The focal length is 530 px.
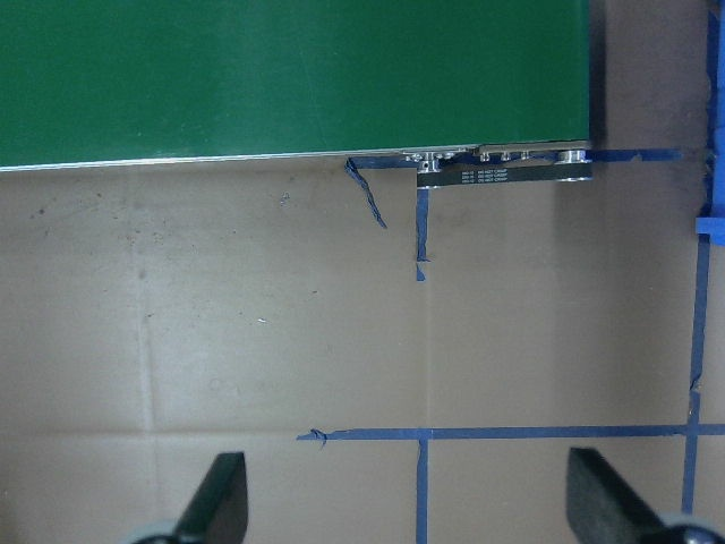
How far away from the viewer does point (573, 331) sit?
1.501 ft

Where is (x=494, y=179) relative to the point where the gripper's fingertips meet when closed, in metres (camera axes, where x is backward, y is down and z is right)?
(-0.225, -0.125, 0.083)

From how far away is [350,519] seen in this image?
48.3cm

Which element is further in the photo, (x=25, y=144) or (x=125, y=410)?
(x=125, y=410)

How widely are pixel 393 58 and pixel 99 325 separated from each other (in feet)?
1.11

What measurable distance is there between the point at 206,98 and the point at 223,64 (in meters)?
0.03

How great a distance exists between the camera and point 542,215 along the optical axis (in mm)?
447

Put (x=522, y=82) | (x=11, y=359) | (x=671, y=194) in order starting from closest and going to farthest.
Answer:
(x=522, y=82)
(x=671, y=194)
(x=11, y=359)

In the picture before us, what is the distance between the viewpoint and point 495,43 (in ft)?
1.20

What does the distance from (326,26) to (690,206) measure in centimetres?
33.1

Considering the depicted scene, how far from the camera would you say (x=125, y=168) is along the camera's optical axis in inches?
17.73

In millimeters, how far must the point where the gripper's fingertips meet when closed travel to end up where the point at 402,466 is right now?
338

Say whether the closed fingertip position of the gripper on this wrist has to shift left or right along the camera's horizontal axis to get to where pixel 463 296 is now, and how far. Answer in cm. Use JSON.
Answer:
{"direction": "right", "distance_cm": 7.4}

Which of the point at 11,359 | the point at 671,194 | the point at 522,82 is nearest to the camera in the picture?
the point at 522,82

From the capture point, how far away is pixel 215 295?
46.2 centimetres

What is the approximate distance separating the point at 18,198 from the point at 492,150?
40.0 cm

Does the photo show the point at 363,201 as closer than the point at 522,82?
No

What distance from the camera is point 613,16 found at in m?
0.43

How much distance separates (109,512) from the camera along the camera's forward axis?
1.601 feet

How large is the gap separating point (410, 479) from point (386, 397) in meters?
0.08

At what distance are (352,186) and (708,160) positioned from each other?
0.976 feet

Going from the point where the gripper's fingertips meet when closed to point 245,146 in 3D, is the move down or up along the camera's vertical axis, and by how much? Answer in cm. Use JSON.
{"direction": "up", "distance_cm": 14.7}

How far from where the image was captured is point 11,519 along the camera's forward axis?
49.2 cm

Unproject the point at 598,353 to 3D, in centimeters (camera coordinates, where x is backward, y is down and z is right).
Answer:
(-45.9, 7.1, 20.4)

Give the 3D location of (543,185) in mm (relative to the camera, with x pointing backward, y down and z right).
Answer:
(-444, -73, 150)

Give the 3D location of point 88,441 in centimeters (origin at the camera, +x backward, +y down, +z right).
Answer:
(-48.0, 15.5, -25.2)
